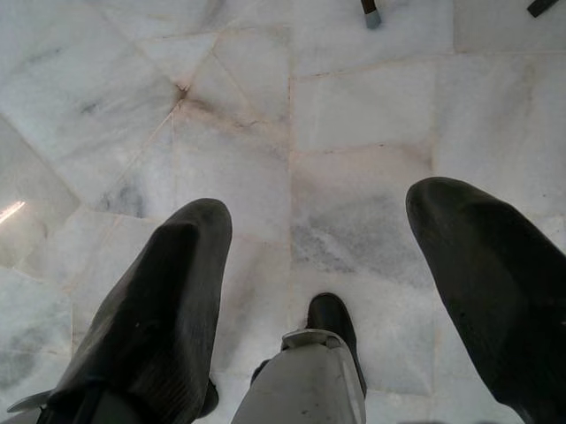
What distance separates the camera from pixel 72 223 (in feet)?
2.503

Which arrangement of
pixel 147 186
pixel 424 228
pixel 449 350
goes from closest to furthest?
pixel 424 228 → pixel 449 350 → pixel 147 186

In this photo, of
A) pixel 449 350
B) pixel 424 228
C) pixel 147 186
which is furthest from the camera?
pixel 147 186

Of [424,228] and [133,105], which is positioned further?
[133,105]

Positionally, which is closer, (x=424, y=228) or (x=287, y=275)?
(x=424, y=228)

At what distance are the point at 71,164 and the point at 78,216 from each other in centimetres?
11.5

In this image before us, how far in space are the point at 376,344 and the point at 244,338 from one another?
0.244 metres

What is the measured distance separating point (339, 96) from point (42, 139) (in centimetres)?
65.4

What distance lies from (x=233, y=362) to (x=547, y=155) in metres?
0.680

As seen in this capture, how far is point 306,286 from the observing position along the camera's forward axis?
0.668 meters

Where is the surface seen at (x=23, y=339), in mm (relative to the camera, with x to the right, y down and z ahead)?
(-566, 280, 772)

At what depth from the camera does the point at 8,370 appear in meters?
0.776

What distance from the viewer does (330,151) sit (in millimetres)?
673

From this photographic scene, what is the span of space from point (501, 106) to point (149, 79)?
682 millimetres

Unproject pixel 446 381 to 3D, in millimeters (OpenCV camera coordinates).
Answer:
(282, 299, 623)

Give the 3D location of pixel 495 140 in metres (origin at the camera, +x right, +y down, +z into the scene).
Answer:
(0.375, -0.123, 0.633)

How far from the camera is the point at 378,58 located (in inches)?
26.29

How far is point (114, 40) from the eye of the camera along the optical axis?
2.513ft

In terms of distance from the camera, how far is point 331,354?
0.314 metres

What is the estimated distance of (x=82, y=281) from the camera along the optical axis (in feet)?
2.466

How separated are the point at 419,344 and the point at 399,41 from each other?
0.554 meters

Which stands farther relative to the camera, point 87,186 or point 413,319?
point 87,186

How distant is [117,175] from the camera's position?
0.748 metres
